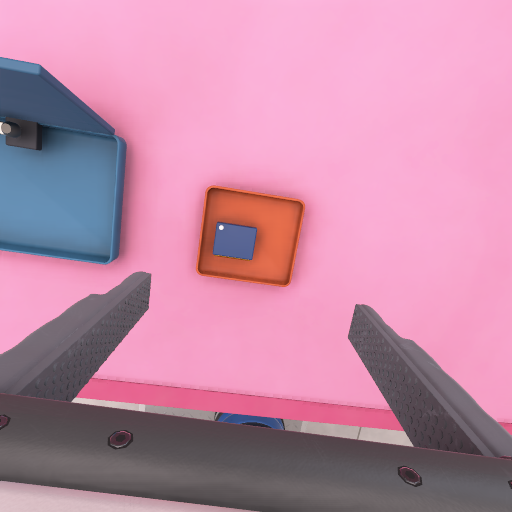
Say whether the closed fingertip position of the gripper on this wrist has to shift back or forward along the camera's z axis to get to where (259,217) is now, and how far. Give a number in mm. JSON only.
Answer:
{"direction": "forward", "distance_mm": 231}

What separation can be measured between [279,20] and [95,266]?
1.281ft

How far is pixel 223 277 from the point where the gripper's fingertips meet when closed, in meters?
0.23

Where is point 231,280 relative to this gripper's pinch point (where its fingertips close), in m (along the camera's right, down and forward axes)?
(-0.032, 0.003, 0.253)

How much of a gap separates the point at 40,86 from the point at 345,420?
567 mm

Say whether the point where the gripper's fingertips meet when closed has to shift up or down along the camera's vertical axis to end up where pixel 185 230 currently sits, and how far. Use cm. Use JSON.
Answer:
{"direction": "up", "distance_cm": 6.6}

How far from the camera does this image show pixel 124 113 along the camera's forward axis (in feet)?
1.32

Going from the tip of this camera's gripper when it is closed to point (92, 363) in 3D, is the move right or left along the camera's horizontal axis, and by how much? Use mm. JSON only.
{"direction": "left", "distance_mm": 63}

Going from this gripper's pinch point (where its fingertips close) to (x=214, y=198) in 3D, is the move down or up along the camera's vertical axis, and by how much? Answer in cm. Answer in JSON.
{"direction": "up", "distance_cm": 10.8}

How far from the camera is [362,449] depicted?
7.1cm

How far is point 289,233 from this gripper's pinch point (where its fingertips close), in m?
0.25

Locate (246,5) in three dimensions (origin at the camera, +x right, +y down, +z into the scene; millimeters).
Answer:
(-11, -296, 384)

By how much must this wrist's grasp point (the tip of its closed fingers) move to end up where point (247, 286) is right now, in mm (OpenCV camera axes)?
(-10, 12, 256)

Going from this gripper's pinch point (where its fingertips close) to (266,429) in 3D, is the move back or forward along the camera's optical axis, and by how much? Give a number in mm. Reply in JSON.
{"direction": "back", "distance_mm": 134}

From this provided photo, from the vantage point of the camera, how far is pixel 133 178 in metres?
0.42

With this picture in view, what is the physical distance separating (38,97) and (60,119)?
0.07 meters

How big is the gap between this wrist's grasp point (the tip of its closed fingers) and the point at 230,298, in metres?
0.26

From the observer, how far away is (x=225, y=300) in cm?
46.5

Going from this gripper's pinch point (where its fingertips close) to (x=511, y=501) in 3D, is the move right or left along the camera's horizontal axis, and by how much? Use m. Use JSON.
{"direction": "right", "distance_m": 0.053}

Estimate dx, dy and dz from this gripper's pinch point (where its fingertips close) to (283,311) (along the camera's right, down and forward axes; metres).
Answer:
(0.043, 0.049, 0.267)
